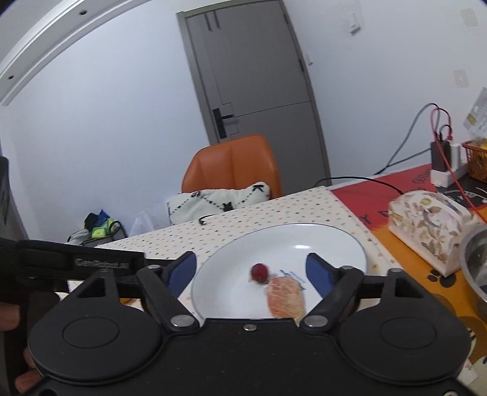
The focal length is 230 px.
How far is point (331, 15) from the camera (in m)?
0.885
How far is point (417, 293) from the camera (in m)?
0.065
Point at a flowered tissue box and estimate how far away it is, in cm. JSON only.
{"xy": [426, 225], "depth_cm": 21.6}
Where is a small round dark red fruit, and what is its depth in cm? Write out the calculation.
Location: (259, 271)
Endpoints: (250, 273), (269, 273)
Size in the image = 269 − 250 = 19 px
Physical size ≈ 2.5 cm
Distance from the camera = focal length × physical size ÷ size in the image = 230 × 2.5 ÷ 19 = 30.3 cm
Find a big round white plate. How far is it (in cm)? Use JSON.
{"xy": [349, 243], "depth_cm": 26.1}
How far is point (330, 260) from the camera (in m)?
0.275
